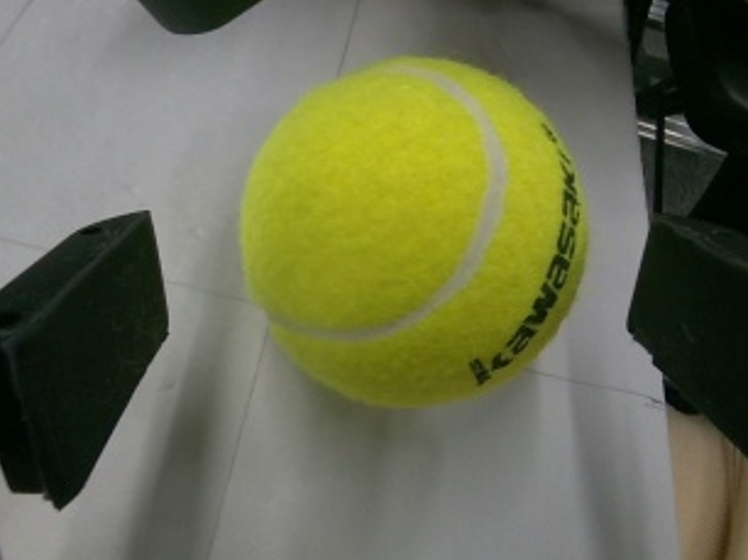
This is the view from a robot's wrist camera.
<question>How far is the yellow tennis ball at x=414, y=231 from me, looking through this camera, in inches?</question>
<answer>3 inches.</answer>
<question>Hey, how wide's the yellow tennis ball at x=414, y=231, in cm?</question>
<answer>6 centimetres.</answer>
